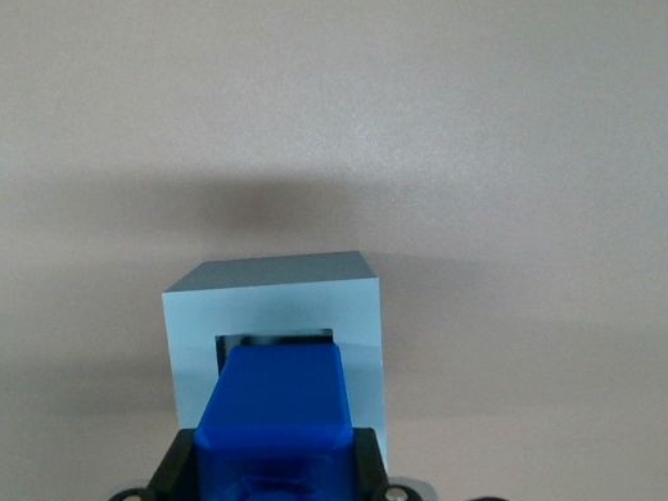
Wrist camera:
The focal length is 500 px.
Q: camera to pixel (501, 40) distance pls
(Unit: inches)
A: 10.8
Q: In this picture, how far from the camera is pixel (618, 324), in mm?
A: 296
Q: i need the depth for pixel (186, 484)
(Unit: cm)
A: 12.5
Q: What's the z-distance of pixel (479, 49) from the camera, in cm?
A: 27.3
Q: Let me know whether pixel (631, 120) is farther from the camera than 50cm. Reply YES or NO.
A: NO
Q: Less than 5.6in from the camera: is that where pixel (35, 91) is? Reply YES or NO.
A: NO
